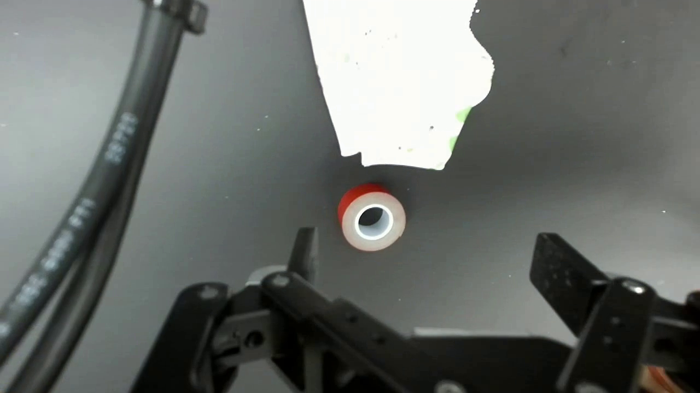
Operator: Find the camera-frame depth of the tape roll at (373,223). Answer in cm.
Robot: Roughly 34.1 centimeters.
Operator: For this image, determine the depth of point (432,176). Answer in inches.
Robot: Somewhere near 13.7 inches.
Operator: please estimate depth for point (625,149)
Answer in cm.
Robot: Its depth is about 37.1 centimeters.
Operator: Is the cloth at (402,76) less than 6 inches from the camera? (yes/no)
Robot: no
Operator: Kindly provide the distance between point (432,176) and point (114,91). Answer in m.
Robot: ~0.252 meters
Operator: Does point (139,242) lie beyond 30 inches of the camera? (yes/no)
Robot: no
